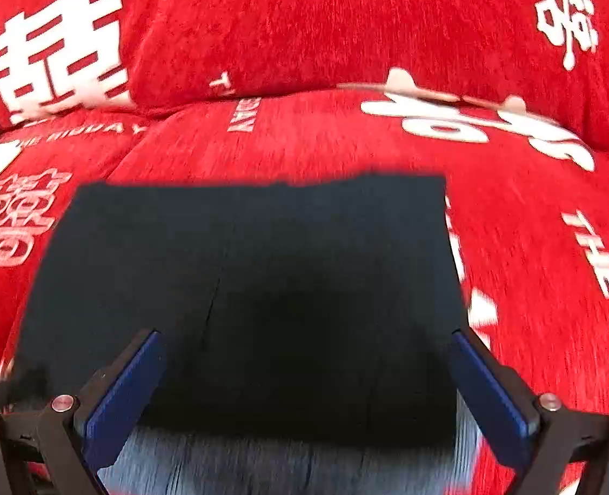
the red sofa cover seen at (314, 3) camera range: 13.6 inches
